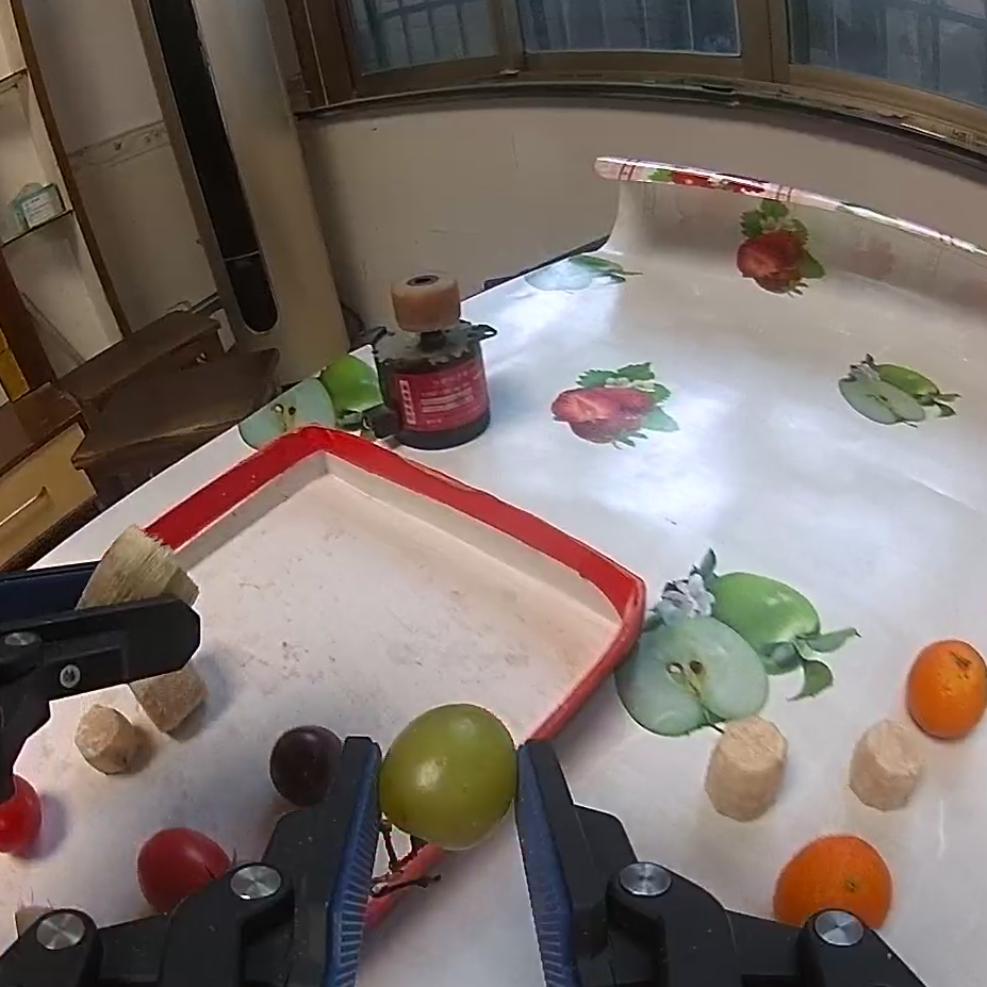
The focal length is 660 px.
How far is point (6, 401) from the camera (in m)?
1.693
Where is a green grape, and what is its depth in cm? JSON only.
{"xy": [448, 774], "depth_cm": 11.3}
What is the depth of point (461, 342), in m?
0.324
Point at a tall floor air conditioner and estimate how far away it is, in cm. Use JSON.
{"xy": [212, 111], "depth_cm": 131.7}
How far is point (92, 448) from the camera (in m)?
1.067
